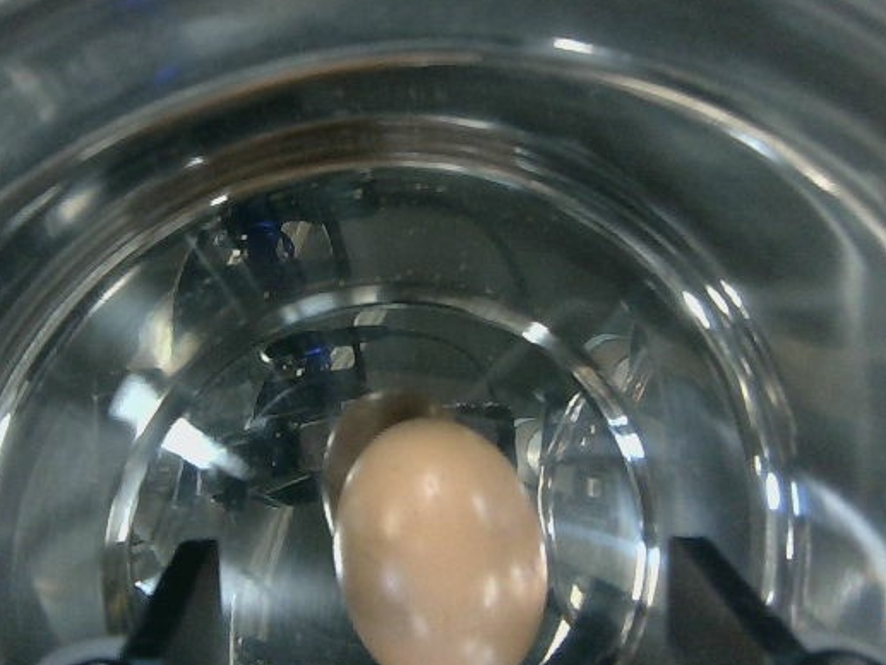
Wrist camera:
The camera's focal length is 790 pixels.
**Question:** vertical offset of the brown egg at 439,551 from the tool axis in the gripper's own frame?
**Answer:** up 0.8cm

